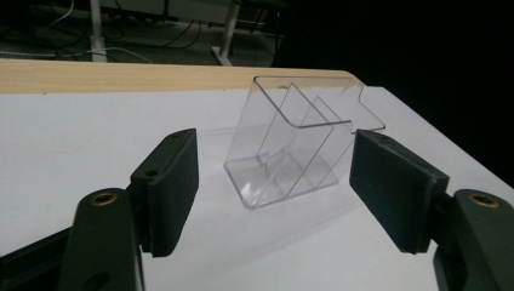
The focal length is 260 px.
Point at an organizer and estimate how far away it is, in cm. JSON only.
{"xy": [297, 142], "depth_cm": 19.1}
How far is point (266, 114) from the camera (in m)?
0.20
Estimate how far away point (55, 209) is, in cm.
18.7
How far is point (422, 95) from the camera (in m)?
0.84
